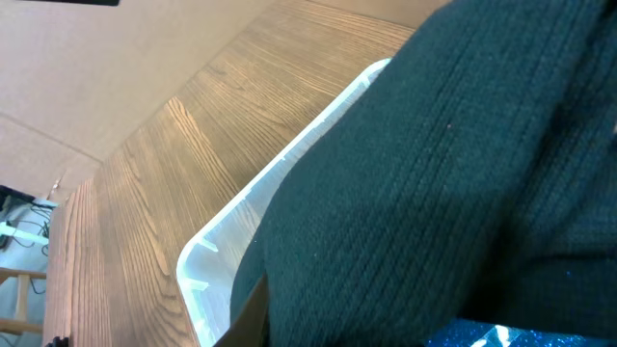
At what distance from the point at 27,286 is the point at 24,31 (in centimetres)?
205.6

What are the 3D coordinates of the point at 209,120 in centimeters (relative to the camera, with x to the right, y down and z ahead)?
(-19.7, -10.5, 64.2)

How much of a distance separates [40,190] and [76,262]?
0.885 ft

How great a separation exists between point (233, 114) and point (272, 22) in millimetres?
286

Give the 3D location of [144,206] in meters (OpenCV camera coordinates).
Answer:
(-0.308, 0.066, 0.594)

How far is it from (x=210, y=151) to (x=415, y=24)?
0.414 m

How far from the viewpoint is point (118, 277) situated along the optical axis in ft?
1.713

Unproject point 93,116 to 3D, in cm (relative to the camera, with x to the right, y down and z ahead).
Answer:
(-49.4, -13.0, 72.0)

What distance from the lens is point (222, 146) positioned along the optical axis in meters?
0.576

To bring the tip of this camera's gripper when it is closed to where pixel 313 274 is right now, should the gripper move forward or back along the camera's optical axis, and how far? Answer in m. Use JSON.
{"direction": "back", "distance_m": 0.029}

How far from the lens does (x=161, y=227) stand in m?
0.536

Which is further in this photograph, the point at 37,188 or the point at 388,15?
the point at 37,188

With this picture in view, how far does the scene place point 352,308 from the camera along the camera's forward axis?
0.061 metres

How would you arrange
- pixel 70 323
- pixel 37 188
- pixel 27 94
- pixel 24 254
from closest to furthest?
pixel 70 323
pixel 27 94
pixel 37 188
pixel 24 254

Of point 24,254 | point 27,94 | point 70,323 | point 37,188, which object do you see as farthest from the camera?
point 24,254

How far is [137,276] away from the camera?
0.500m

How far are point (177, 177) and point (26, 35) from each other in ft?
1.305

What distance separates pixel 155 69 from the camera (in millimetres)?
743

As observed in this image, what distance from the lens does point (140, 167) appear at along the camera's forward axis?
67.7 centimetres

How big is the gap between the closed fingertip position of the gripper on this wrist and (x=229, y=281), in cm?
23.5

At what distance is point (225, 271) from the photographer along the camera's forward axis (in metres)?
0.306

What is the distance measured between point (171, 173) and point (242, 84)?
235 millimetres

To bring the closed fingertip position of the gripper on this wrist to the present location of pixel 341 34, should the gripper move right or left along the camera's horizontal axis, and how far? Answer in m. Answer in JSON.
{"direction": "right", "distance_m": 0.069}

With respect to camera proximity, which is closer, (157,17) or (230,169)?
(230,169)

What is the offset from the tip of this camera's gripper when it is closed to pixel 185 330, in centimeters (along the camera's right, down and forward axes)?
(-15.6, 17.1, 30.9)

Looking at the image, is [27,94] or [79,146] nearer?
[27,94]

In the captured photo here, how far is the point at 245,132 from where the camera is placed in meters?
0.566
